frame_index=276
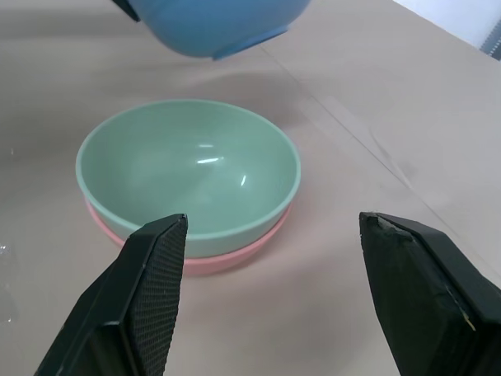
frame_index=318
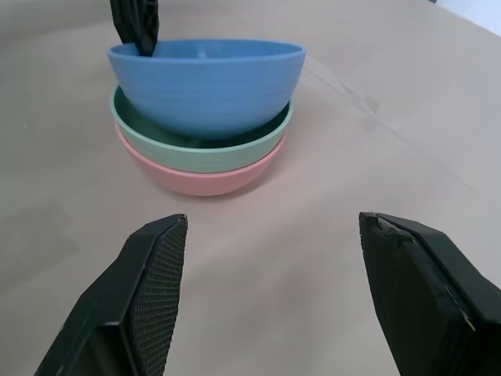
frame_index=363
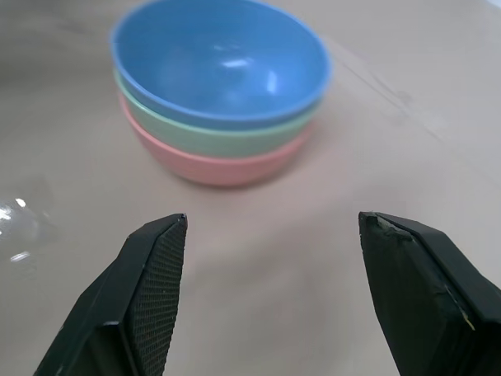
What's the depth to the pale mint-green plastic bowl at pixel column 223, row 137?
Around 18.9 centimetres.
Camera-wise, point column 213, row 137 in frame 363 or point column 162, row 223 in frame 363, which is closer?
Point column 162, row 223 in frame 363 is in front.
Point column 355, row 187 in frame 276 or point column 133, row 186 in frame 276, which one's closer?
Point column 133, row 186 in frame 276 sits closer.
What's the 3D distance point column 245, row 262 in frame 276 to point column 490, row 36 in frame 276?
Roughly 91.3 centimetres.
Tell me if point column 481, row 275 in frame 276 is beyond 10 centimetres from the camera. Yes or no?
no
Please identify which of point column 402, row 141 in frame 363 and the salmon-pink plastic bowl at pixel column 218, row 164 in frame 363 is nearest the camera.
Going with the salmon-pink plastic bowl at pixel column 218, row 164 in frame 363.
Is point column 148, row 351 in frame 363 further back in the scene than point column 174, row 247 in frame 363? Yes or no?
no
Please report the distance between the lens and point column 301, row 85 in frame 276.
It's 42.6 centimetres away.
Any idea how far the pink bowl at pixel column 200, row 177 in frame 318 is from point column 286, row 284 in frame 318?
That's roughly 10.0 centimetres.
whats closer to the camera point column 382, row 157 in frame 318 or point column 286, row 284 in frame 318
Looks like point column 286, row 284 in frame 318.
